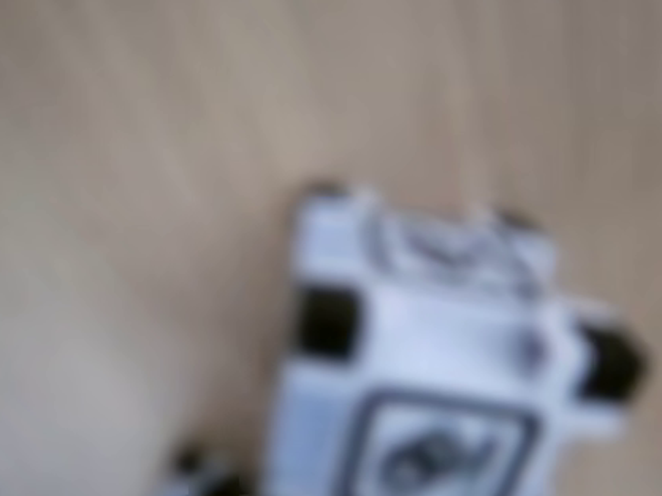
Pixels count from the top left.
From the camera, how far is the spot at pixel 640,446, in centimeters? Depth: 14.3 centimeters.
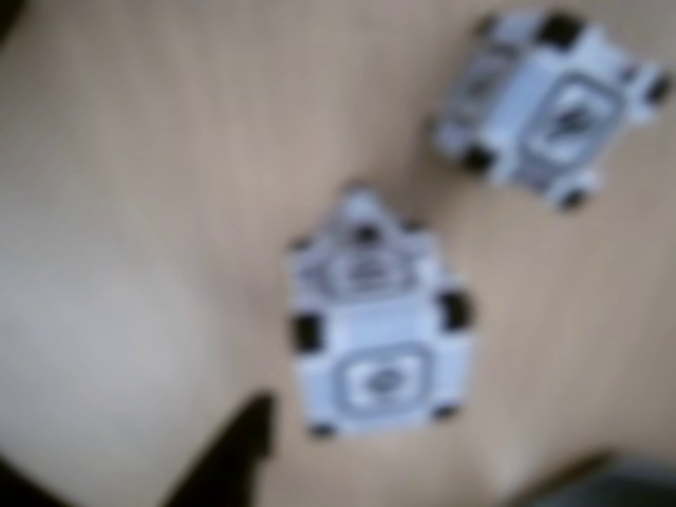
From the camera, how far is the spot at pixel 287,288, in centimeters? Depth: 19.1 centimeters.
